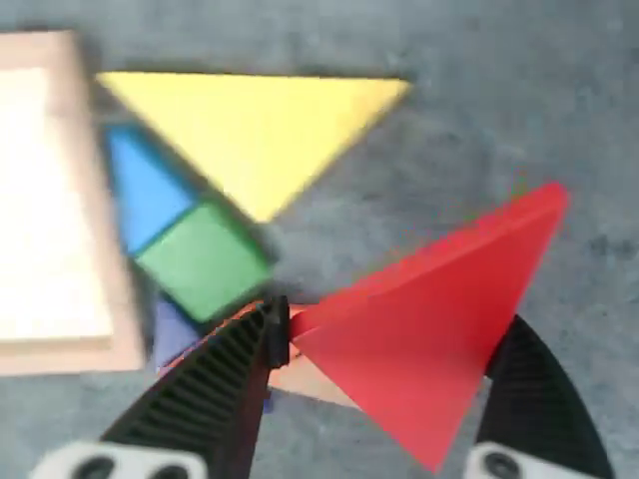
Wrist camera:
Does nudging the blue triangle at column 152, row 195 toward the right edge of the picture mean closing in on the red triangle at column 406, row 338 sideways? -> Yes
From the camera's view, a person staring at the red triangle at column 406, row 338 hears 'look at the green square at column 205, row 261'. Which way do they turn, right or left? -> Left
If the yellow triangle at column 261, row 135 slides right in the image, does the sideways gap between it and the blue triangle at column 152, row 195 get smaller? -> No
